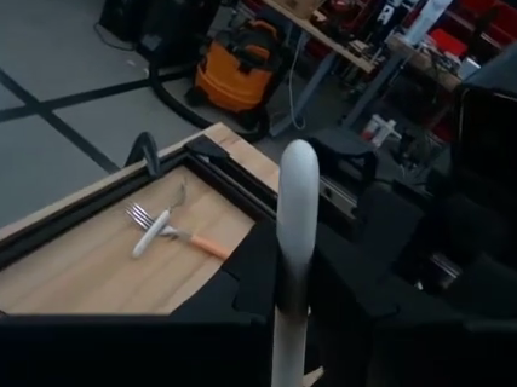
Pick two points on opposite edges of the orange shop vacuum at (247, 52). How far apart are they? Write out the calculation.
Actual size ≈ 62.7 cm
Edge pixels: (228, 110), (259, 19)
Apparent size = √((259 − 228)² + (110 − 19)²) = 96 px
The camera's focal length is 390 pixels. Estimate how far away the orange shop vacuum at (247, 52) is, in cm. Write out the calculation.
Depth = focal length × actual size ÷ apparent size = 390 × 62.7 ÷ 96 = 254.7 cm
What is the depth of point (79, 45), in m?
2.51
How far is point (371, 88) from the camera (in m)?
2.46
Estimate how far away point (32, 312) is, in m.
0.35
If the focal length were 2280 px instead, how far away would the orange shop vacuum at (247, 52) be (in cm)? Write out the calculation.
Depth = focal length × actual size ÷ apparent size = 2280 × 62.7 ÷ 96 = 1489.1 cm
